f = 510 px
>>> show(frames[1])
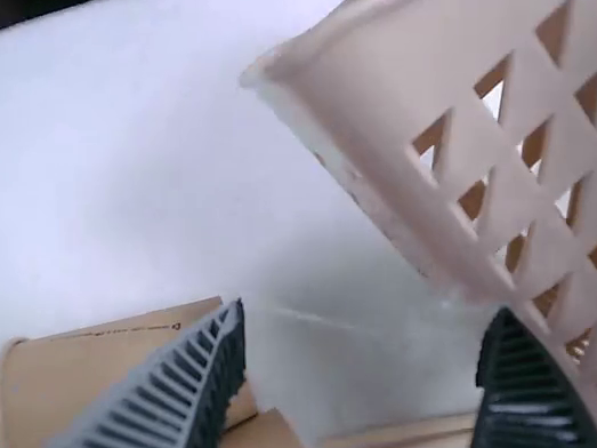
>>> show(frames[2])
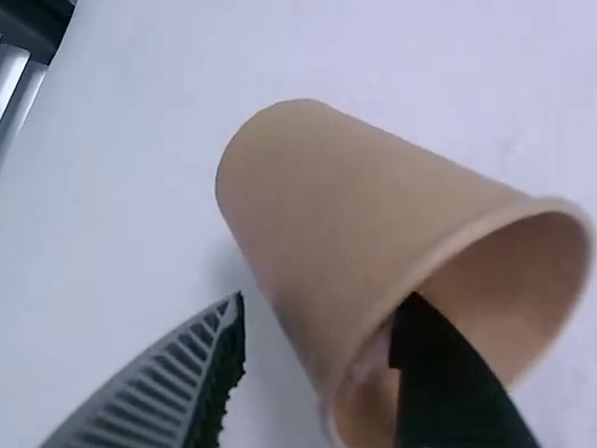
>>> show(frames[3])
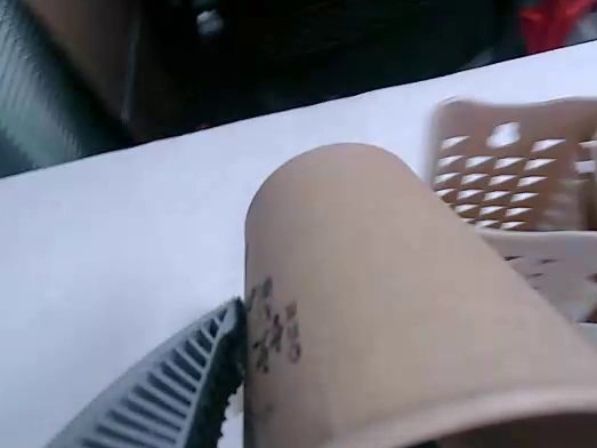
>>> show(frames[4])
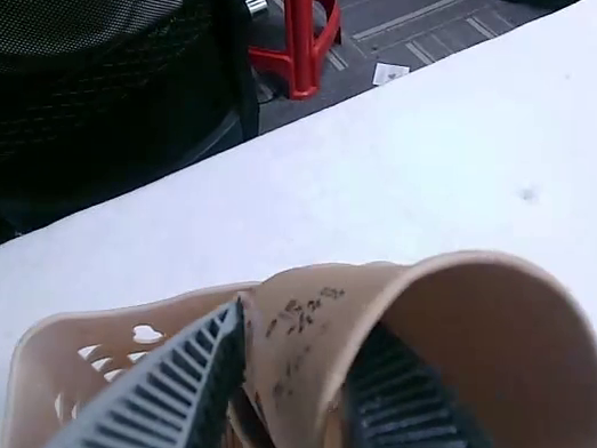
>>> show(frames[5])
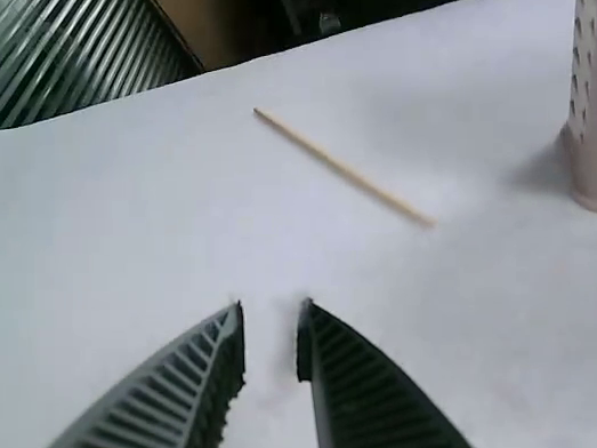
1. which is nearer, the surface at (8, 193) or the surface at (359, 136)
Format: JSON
{"result": "surface at (359, 136)"}
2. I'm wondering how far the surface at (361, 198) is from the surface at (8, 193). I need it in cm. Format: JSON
{"result_cm": 36.6}
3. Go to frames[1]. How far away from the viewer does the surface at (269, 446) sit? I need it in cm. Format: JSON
{"result_cm": 19.6}
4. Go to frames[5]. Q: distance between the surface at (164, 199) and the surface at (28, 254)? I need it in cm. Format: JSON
{"result_cm": 13.1}
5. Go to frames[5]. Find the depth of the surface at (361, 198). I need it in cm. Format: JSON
{"result_cm": 31.8}
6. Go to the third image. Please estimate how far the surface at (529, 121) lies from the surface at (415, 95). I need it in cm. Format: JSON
{"result_cm": 19.1}
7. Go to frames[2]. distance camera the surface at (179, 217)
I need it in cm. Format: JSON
{"result_cm": 24.5}
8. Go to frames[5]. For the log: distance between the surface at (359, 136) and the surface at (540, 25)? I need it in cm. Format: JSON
{"result_cm": 13.5}
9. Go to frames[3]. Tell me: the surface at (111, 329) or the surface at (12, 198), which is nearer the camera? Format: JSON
{"result": "surface at (111, 329)"}
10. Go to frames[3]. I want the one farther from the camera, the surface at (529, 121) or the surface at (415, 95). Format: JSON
{"result": "surface at (415, 95)"}
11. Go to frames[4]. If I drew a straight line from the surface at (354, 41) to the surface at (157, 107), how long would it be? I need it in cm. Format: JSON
{"result_cm": 108.4}
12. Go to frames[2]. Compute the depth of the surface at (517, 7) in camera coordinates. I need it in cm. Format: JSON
{"result_cm": 18.5}
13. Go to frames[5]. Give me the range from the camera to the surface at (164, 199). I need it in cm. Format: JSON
{"result_cm": 39.2}
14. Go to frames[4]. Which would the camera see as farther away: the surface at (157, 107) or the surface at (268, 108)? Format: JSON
{"result": "surface at (268, 108)"}
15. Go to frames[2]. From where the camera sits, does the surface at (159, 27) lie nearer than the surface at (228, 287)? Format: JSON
{"result": false}
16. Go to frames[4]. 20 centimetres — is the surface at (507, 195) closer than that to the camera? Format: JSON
{"result": false}
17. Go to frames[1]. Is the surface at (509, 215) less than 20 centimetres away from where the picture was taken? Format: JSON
{"result": true}
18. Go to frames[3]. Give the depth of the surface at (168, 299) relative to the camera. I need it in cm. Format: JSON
{"result_cm": 40.6}
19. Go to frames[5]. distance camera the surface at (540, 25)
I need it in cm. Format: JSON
{"result_cm": 34.3}
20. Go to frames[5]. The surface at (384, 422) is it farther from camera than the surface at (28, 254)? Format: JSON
{"result": false}
